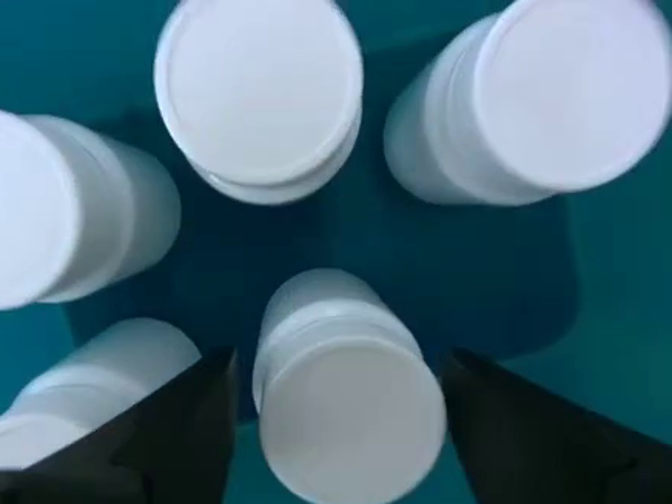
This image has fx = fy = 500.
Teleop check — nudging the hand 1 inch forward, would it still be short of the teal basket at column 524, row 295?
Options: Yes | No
Yes
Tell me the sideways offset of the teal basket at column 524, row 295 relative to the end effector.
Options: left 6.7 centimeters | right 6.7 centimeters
right 6.7 centimeters
